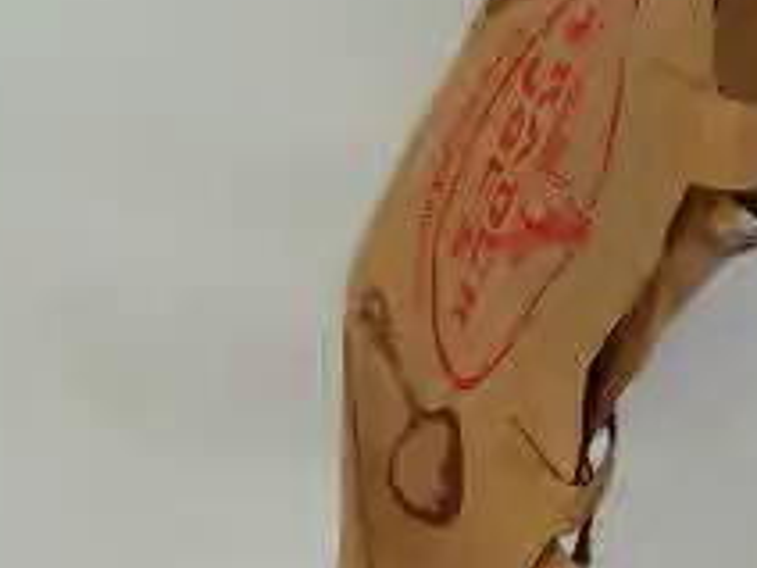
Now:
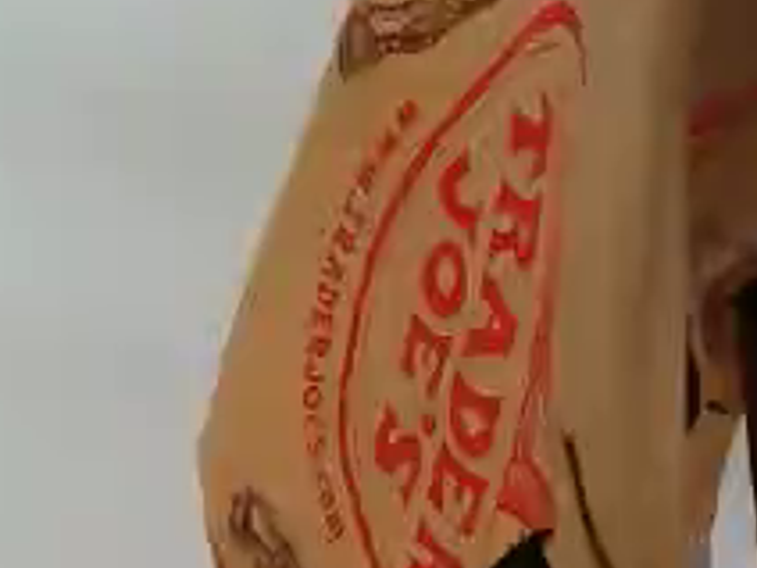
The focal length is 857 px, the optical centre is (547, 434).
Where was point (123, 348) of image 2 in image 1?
[278, 235]
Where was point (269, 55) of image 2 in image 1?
[419, 15]
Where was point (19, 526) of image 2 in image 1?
[172, 383]
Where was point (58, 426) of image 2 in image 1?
[218, 298]
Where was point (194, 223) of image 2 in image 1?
[347, 138]
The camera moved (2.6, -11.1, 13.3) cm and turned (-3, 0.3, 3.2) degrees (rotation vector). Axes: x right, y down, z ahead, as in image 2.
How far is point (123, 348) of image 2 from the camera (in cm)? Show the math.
Same point in image 1: (278, 235)
Lens distortion: small
Corrected for the turn = (278, 235) rotated by (3, -0.3, -3.2) degrees = (257, 203)
Disparity in y = 203 - 348 = -145 px
Pixels from centre = 203 - 434 = -231 px
Depth = (focal length × move down - pixels from centre × move ahead) / disparity = (857 × (-11.1) - (-231) × 13.3) / (-145) = (-9512.7 - (-3072.3)) / (-145) = -6440.4 / (-145) = 44.4 cm
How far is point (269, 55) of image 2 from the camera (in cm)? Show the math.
Same point in image 1: (419, 15)
Lens distortion: small
Corrected for the turn = (419, 15) rotated by (3, -0.3, -3.2) degrees = (386, -34)
Disparity in x = 386 - 269 = 117 px
Pixels from centre = 386 - 547 = -161 px
Depth = (focal length × move right - pixels from centre × move ahead) / disparity = (857 × 2.6 - (-161) × 13.3) / 117 = (2228.2 - (-2141.3)) / 117 = 4369.5 / 117 = 37.3 cm
